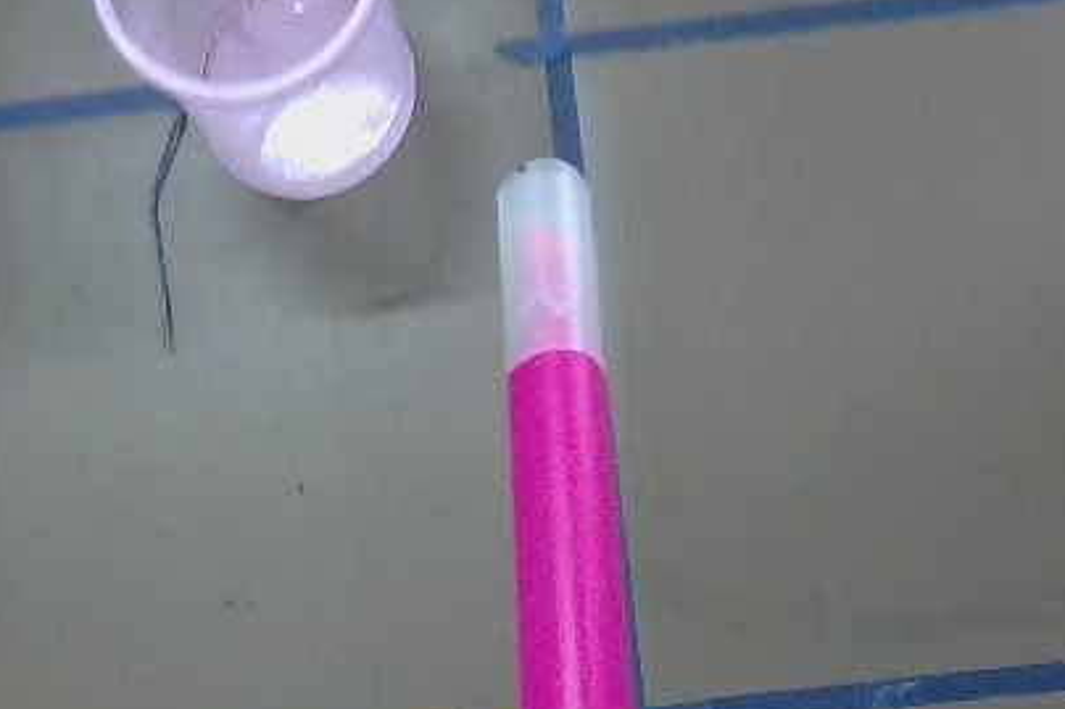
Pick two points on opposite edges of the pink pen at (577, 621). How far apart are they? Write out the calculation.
Physical span: about 1.5 cm
Opposite edges: (518, 626), (628, 618)
Apparent span = sqrt((628 - 518)^2 + (626 - 618)^2) = 110 px
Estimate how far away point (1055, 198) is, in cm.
43.8
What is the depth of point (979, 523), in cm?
42.8
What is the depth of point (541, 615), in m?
0.163
